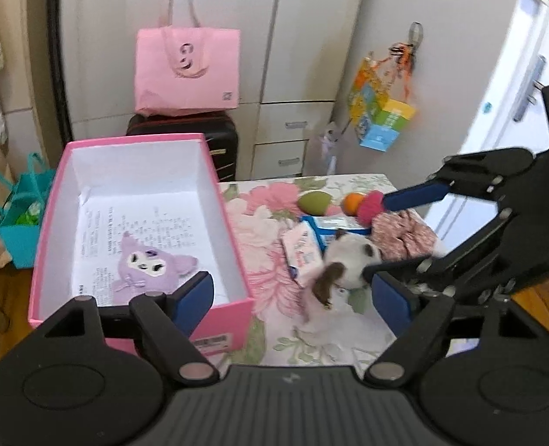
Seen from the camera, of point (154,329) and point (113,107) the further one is point (113,107).
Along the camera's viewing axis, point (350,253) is 37.8 centimetres out.
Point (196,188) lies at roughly 50.5 centimetres from the camera.
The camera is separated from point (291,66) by 109.7 centimetres.
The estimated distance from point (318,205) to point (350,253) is 14.3 centimetres.
